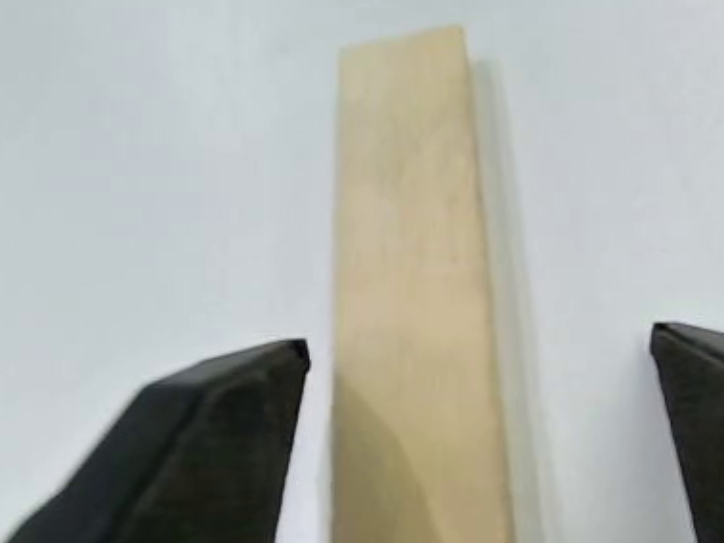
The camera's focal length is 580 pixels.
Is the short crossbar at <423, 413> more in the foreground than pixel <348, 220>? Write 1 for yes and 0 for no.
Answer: 1
